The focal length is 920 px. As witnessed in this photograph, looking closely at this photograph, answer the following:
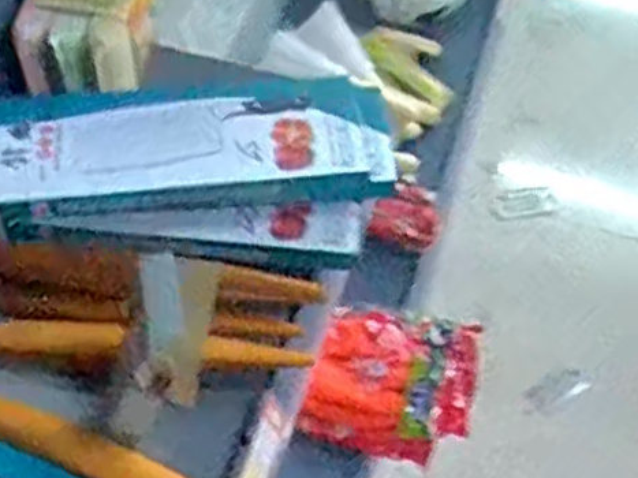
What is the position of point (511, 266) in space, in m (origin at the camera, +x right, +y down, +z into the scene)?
(0.315, 0.046, 1.497)

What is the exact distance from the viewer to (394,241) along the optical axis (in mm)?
1239

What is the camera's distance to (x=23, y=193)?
0.663m

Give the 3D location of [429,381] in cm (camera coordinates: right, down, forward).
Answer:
(12.8, 16.5, 106.4)

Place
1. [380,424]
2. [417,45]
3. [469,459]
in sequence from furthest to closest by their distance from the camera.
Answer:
1. [417,45]
2. [469,459]
3. [380,424]

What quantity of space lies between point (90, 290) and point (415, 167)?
70.2 centimetres

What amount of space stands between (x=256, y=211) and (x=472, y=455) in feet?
2.286

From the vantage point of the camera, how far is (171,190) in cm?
67.9

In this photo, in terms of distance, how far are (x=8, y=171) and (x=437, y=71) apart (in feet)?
2.893

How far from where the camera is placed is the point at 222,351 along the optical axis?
65.5cm

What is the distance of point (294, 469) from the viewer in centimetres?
110.9

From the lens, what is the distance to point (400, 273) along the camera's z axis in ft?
4.106

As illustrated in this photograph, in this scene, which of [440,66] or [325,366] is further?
[440,66]

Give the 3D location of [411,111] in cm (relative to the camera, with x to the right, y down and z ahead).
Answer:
(13.1, -18.0, 129.0)

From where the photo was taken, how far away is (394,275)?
125.0cm

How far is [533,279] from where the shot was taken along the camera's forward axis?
59.94 inches

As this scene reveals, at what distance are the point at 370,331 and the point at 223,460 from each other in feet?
1.628

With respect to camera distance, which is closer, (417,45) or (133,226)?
(133,226)

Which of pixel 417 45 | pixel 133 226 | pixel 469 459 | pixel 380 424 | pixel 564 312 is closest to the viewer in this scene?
pixel 133 226

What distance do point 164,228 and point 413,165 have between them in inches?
26.25

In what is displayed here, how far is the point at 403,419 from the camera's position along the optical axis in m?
1.073

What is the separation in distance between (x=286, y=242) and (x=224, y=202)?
0.183 feet

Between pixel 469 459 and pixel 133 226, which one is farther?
pixel 469 459
